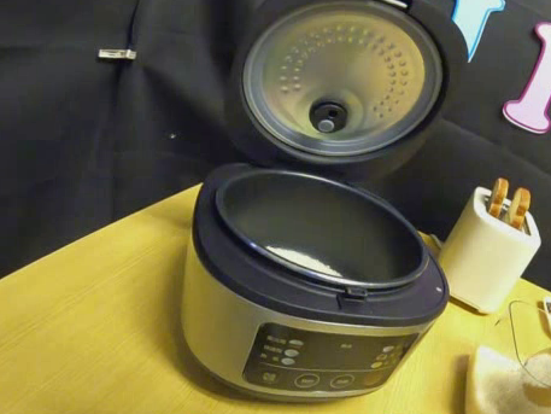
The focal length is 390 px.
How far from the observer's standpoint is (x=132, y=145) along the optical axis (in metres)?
0.927

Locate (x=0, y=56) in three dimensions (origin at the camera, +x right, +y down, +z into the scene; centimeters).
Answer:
(-54.5, -36.4, 56.8)

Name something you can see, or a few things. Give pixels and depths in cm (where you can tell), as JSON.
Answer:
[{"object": "rice cooker", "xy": [311, 293], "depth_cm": 25.4}, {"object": "clear rice container", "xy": [529, 397]}]

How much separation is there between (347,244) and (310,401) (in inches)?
8.28

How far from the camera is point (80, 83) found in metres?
0.777

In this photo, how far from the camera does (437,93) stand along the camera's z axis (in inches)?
14.40

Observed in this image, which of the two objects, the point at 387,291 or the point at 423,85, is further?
the point at 423,85

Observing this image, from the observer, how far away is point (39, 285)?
36.3 centimetres

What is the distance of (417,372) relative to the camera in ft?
1.261

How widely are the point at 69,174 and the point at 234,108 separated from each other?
653 millimetres

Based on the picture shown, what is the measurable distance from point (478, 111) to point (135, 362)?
0.767 meters

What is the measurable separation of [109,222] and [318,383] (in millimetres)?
900

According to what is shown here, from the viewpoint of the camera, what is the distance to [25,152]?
72.1cm

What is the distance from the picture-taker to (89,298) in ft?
1.221

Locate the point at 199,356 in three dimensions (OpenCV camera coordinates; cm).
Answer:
(-6.3, 13.6, 28.6)

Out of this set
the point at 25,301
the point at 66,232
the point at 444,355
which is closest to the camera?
the point at 25,301

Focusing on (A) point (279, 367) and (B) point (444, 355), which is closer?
(A) point (279, 367)

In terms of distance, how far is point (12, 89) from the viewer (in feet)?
2.068
